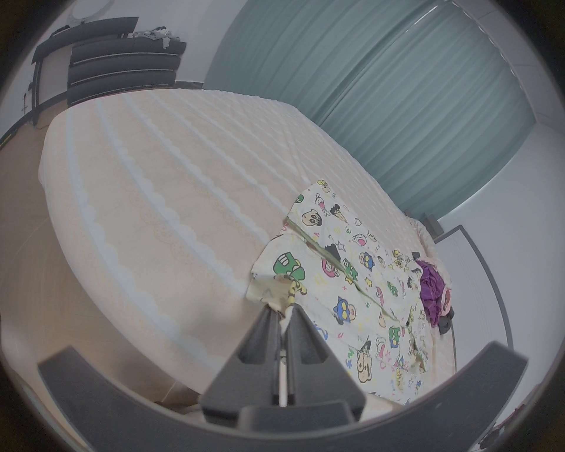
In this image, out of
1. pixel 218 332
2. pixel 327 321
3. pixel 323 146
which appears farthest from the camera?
pixel 323 146

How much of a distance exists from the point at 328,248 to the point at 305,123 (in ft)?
3.092

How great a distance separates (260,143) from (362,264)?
1.271ft

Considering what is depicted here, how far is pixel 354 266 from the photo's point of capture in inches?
11.54

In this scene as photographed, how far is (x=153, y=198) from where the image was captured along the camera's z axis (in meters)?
0.148

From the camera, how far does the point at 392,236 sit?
0.582 m

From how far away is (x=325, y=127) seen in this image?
1.311 meters

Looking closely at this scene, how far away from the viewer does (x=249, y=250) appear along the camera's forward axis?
18.6 centimetres

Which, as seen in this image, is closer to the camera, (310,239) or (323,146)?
(310,239)

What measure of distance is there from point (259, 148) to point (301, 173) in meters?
0.126

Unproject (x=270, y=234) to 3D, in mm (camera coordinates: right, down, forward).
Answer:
(-17, 12, 219)

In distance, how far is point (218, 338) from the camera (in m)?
0.115

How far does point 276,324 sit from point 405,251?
800mm

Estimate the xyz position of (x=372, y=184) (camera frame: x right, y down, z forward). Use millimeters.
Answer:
(623, -287, 942)

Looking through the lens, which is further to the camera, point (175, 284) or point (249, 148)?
point (249, 148)

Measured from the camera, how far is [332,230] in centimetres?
31.7

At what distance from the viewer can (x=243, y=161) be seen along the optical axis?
28.4cm

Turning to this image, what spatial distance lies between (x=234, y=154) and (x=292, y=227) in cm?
18.9

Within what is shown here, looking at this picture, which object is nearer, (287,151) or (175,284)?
(175,284)

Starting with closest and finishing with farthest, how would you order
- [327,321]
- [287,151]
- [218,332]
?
1. [218,332]
2. [327,321]
3. [287,151]

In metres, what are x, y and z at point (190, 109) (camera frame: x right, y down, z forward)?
(-0.236, -0.303, 0.299)

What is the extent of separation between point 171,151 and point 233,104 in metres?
0.418

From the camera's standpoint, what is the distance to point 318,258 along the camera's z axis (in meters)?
0.234
